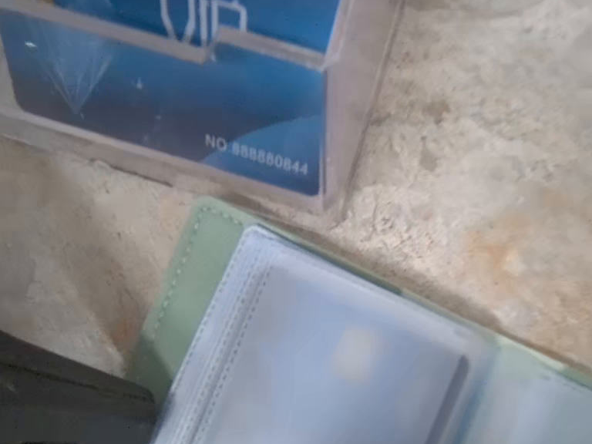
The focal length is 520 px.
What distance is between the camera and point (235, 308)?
0.426ft

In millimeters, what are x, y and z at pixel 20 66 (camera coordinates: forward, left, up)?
(148, 68, 34)

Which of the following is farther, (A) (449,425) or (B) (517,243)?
(B) (517,243)

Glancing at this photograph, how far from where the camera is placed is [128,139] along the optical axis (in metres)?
0.148

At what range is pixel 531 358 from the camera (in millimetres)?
120

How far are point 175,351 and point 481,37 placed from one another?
115 millimetres

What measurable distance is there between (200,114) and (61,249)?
0.185 feet

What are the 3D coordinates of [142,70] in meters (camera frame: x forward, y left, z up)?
(0.134, 0.035, 0.031)

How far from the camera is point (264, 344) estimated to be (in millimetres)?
125

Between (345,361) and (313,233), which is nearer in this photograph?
(345,361)

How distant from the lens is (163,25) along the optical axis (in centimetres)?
12.7

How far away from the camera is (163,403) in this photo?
13.0 centimetres

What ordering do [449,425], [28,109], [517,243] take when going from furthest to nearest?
[28,109], [517,243], [449,425]

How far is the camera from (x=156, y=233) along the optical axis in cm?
15.1

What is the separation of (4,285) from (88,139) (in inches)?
1.78

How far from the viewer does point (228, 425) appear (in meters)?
0.121

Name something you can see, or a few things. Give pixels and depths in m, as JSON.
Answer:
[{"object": "pale blue rectangular credit card", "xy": [351, 428], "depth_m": 0.115}]
